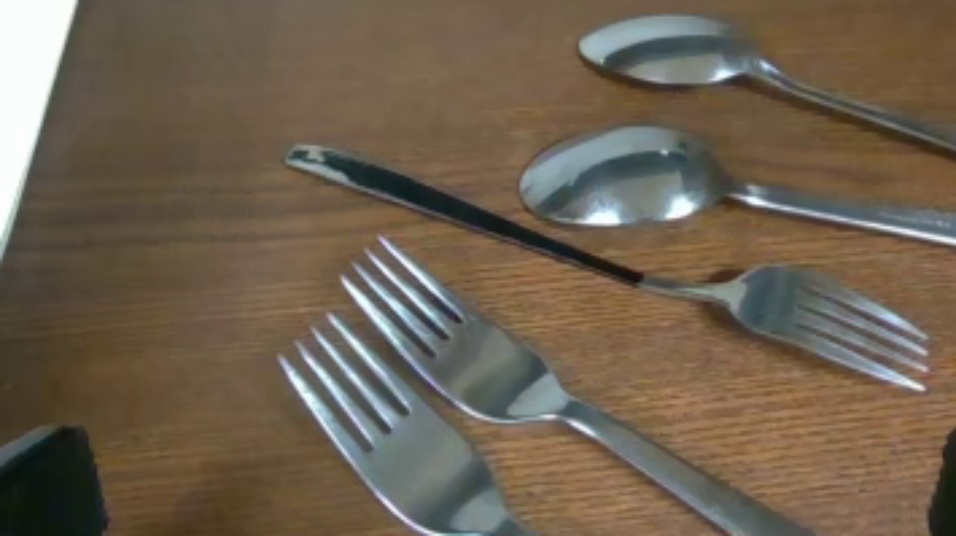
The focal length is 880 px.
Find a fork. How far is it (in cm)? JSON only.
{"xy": [421, 467], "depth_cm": 22.2}
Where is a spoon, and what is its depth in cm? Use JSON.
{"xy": [666, 49], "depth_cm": 32.9}
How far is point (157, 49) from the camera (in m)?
0.327
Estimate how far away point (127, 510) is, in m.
0.215
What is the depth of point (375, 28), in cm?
33.8
